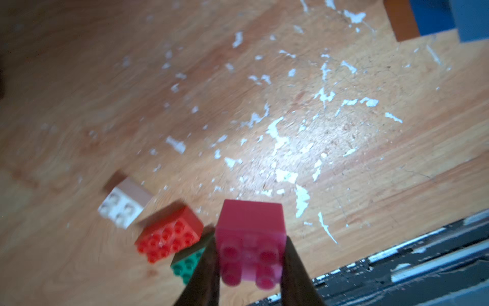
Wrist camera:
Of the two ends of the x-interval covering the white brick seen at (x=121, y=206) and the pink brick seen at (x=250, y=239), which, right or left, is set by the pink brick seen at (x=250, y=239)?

right

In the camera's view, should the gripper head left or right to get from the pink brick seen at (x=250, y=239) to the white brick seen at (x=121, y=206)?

left

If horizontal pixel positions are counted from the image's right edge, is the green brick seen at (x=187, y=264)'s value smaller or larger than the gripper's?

larger

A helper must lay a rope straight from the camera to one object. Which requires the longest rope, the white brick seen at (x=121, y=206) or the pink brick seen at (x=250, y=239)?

the white brick

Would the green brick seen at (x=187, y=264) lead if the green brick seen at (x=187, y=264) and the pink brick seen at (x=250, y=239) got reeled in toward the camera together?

no

